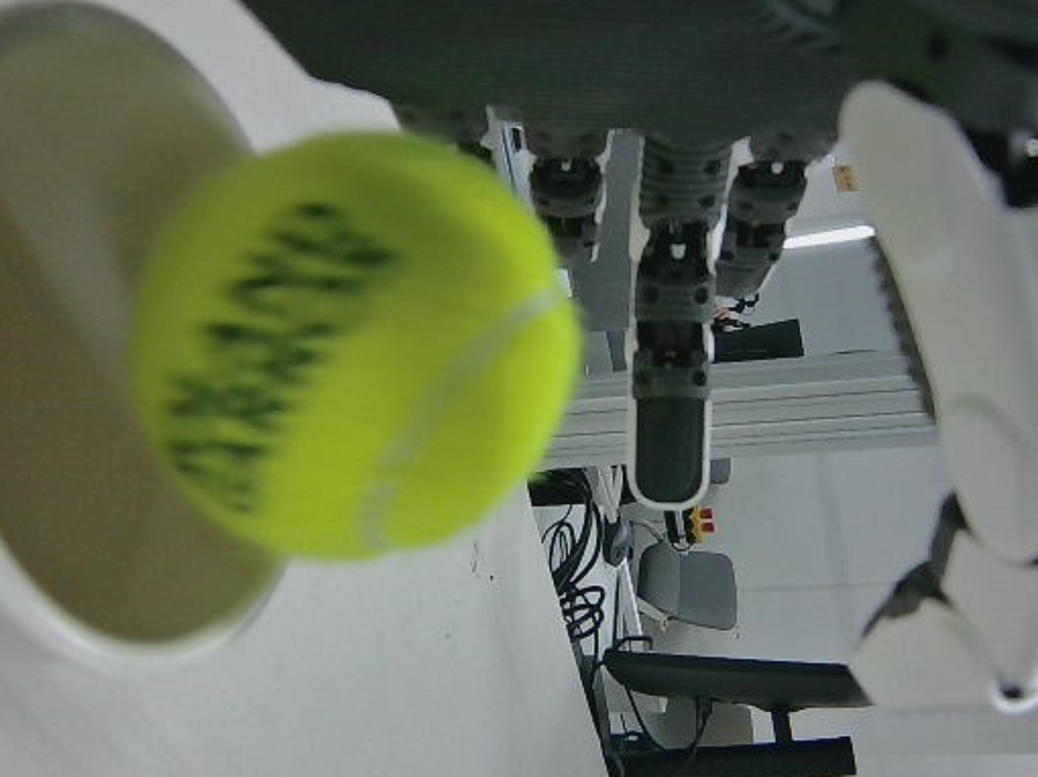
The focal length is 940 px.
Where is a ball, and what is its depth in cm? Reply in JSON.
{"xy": [357, 334], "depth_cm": 12.2}
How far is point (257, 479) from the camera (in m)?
0.133
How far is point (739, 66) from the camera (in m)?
0.089
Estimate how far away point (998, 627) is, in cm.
10.6
